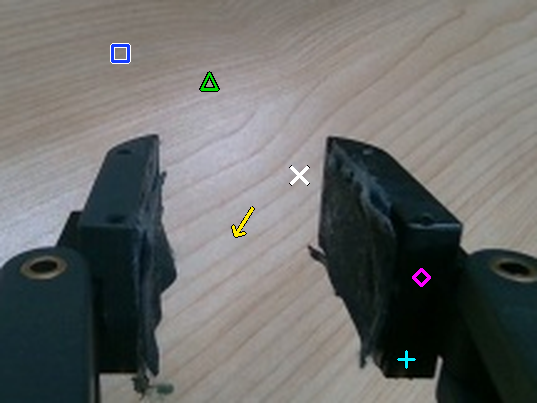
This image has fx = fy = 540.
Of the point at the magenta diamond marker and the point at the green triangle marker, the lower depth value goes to the point at the magenta diamond marker.
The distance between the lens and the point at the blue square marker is 17.0 cm.
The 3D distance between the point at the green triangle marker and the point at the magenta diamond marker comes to 12.4 cm.
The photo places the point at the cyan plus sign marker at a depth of 8.5 cm.
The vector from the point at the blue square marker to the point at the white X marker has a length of 7.2 cm.
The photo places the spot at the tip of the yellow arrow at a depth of 16.4 cm.
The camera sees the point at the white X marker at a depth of 18.6 cm.
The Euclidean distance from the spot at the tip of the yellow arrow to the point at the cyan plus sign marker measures 8.6 cm.
